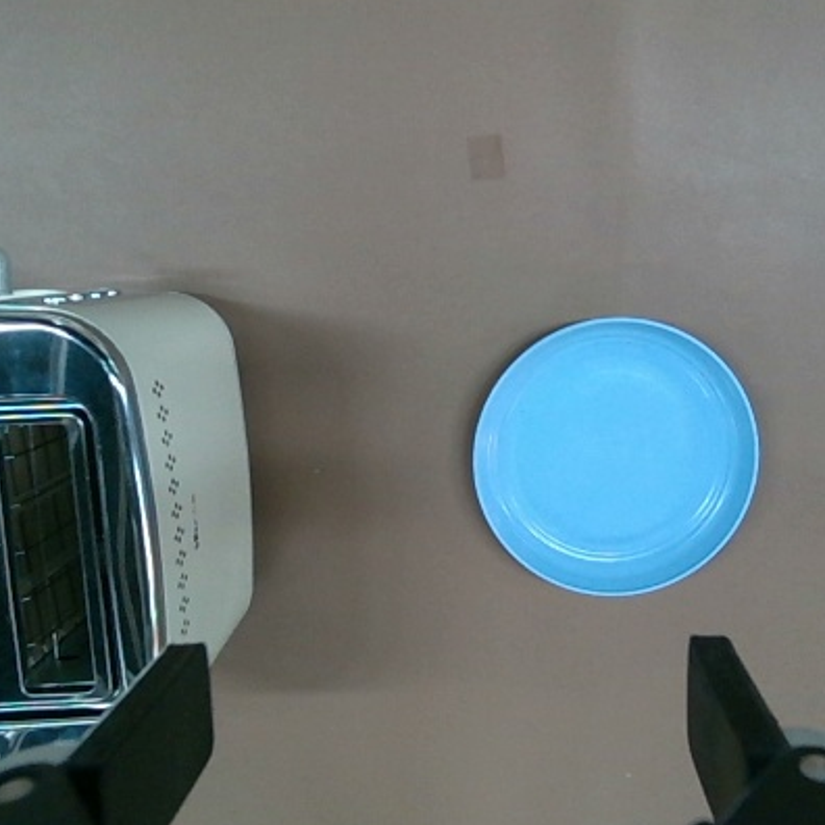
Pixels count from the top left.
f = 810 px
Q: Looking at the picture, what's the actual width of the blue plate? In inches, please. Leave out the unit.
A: 8
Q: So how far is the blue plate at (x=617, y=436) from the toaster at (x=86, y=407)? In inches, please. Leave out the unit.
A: 13
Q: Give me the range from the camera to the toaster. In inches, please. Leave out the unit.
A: 15
